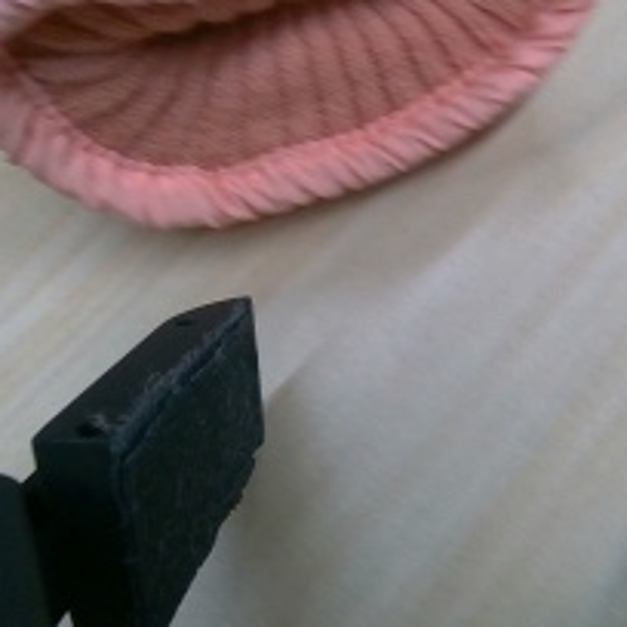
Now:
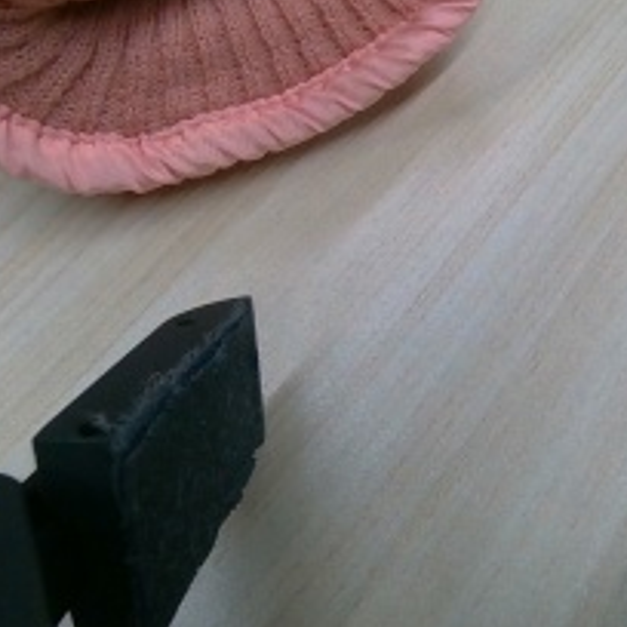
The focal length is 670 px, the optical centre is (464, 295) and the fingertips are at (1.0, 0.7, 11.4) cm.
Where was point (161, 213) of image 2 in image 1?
[231, 247]
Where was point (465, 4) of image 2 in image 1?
[557, 44]
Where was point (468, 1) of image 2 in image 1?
[560, 41]
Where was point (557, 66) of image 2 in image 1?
out of view
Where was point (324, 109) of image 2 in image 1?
[406, 146]
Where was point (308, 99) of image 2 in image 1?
[390, 136]
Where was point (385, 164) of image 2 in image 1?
[464, 204]
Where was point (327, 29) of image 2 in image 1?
[414, 64]
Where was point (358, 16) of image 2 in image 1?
[445, 52]
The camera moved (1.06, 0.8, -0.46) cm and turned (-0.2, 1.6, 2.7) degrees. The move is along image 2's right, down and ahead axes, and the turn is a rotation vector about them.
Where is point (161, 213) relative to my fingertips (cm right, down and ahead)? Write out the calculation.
In image 1: (231, 247)
Lens distortion: small
Without the rotation = (231, 247) rotated by (0.2, -1.6, -2.7) degrees = (208, 256)
Parallax in x = 208 − 161 = 47 px
Pixels from centre = 208 − 464 = -256 px
Depth = (focal length × move right − pixels from centre × move ahead) / parallax = (670 × 1.06 − (-256) × (-0.46)) / 47 = (710.2 − 117.76) / 47 = 592.44 / 47 = 12.6 cm
Right of the camera = (x − centre x) × depth / focal length = (161 − 464) × 12.6 / 670 = -5.7 cm
Down from the camera = (y − centre y) × depth / focal length = (213 − 295) × 12.6 / 670 = -1.5 cm
Offset = (right, down, depth) − fingertips = (-5.7, -1.5, 12.6) − (1.0, 0.7, 11.4) = (-6.7, -2.2, 1.2) cm
Between the fingers? no
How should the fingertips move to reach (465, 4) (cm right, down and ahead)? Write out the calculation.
In image 1: (557, 44)
Lens distortion: small
Without the rotation = (557, 44) rotated by (0.2, -1.6, -2.7) degrees = (526, 38)
Parallax in x = 526 − 465 = 61 px
Pixels from centre = 526 − 464 = 62 px
Depth = (focal length × move right − pixels from centre × move ahead) / parallax = (670 × 1.06 − 62 × (-0.46)) / 61 = (710.2 − (-28.52)) / 61 = 738.72 / 61 = 12.1 cm
Right of the camera = (x − centre x) × depth / focal length = (465 − 464) × 12.1 / 670 = 0.0 cm
Down from the camera = (y − centre y) × depth / focal length = (4 − 295) × 12.1 / 670 = -5.3 cm
Offset = (right, down, depth) − fingertips = (0.0, -5.3, 12.1) − (1.0, 0.7, 11.4) = (-1.0, -6.0, 0.7) cm
Between the fingers? no
